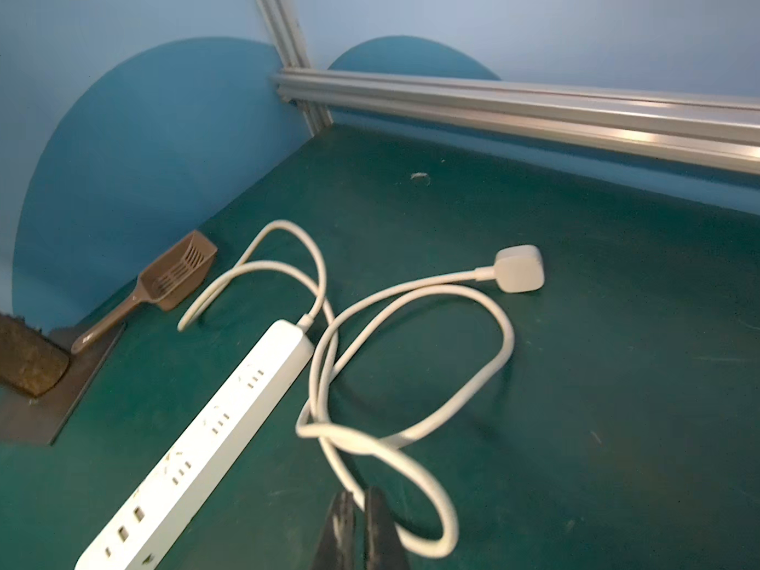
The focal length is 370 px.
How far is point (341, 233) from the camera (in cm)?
44.4
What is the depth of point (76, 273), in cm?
52.8
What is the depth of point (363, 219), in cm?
44.8
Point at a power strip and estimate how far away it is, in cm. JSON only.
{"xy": [119, 559], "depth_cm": 25.6}
